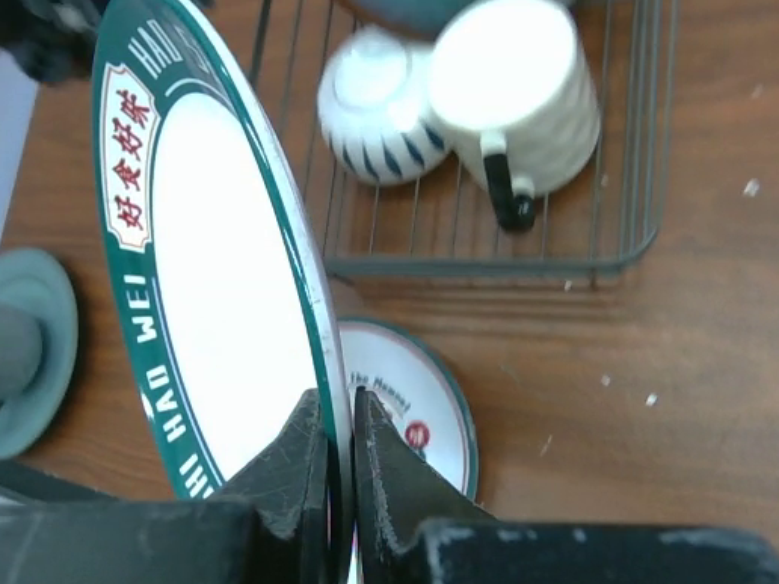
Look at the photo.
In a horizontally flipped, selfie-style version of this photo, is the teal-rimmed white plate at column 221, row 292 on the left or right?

Right.

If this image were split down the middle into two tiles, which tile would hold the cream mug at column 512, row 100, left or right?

Right.

